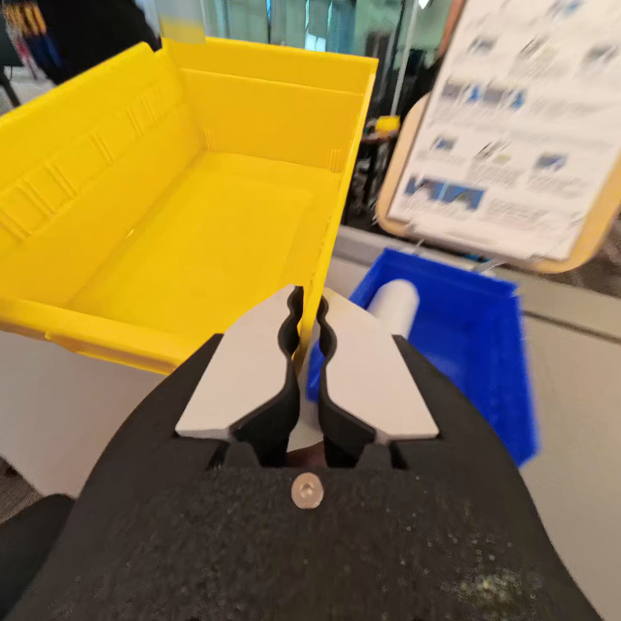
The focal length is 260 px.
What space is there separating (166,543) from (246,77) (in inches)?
13.50

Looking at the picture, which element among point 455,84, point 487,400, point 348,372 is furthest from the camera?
point 455,84

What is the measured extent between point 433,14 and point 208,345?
6.073 meters

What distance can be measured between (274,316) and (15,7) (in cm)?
124.7

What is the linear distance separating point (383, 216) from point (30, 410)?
1.928ft

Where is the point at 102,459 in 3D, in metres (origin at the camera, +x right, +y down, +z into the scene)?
(-0.046, 0.033, 0.057)

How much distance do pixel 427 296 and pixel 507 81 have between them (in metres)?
0.353

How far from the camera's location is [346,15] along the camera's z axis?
488.1 cm

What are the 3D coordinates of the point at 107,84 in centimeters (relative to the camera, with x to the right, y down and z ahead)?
(-16.3, -18.1, 20.9)

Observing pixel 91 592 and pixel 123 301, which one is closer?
pixel 91 592

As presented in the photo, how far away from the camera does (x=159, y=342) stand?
13.2 centimetres

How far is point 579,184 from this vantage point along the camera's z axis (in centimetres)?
39.4

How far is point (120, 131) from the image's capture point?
0.737 feet

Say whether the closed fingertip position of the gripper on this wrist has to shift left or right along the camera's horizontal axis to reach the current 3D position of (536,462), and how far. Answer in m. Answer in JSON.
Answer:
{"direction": "right", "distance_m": 0.265}

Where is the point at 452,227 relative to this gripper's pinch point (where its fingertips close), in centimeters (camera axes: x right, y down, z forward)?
(24.7, -13.5, 31.1)

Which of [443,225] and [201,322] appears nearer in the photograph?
[201,322]

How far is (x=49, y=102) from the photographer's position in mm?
177

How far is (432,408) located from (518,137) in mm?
542

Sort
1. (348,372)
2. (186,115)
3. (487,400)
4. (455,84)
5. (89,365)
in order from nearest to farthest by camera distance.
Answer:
1. (348,372)
2. (186,115)
3. (487,400)
4. (89,365)
5. (455,84)

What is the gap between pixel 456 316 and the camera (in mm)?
464

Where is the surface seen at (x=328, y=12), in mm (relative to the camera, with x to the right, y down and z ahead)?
(339, -5621, 4914)

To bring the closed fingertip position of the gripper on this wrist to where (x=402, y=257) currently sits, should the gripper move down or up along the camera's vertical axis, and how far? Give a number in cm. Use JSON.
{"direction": "up", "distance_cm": 8.3}

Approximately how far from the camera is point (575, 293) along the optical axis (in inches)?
22.78

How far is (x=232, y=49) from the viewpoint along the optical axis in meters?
0.241

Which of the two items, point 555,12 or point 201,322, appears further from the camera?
point 555,12

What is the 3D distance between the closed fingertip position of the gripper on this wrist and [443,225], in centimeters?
41.6

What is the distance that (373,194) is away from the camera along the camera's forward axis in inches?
109.55
